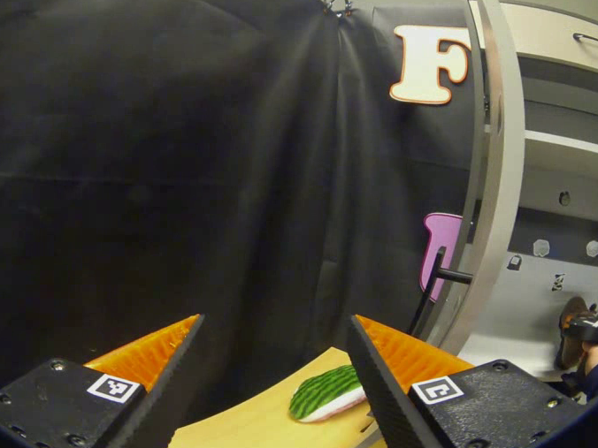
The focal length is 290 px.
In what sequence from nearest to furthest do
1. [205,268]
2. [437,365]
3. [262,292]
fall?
[437,365]
[205,268]
[262,292]

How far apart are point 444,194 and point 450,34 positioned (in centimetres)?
66.3

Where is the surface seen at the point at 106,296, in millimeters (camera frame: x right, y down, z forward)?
(-316, 148, 380)

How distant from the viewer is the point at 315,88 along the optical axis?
32.45 inches

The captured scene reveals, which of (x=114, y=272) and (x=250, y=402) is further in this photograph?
(x=250, y=402)

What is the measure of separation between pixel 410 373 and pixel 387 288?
102.3cm

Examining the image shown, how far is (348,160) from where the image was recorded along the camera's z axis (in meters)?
1.059

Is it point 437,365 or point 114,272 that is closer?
point 437,365

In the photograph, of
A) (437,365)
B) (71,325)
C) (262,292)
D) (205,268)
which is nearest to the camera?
(437,365)

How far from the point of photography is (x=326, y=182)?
40.15 inches

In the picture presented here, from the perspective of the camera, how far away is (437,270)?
0.228 m

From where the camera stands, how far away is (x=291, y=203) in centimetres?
85.4

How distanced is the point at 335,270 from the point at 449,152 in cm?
68.1

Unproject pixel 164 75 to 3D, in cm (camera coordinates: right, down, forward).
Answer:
(-21.0, -26.3, 35.1)

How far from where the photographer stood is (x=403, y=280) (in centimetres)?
100.1

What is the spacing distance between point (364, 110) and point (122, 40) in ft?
2.948

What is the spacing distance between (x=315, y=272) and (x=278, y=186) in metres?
0.491

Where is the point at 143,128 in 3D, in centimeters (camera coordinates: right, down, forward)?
(-23.6, -16.1, 36.1)

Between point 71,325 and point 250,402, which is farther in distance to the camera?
point 250,402

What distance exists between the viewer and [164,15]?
29.2 centimetres

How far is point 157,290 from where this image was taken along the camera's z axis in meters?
0.474

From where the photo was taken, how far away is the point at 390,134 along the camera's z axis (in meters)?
0.942

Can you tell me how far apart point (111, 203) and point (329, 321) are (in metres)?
1.090
